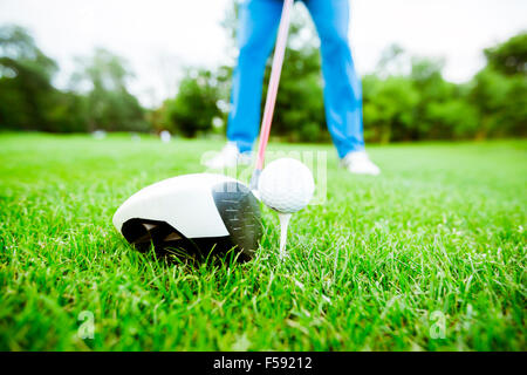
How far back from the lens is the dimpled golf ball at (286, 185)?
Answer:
0.217 m
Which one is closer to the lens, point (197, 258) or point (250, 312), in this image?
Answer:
point (250, 312)
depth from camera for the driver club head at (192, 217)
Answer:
0.219 m
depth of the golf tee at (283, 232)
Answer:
0.237 m
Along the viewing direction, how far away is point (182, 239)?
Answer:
0.223 m
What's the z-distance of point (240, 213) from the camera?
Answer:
0.233 m
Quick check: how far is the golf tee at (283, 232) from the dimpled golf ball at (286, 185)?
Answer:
0.042 m
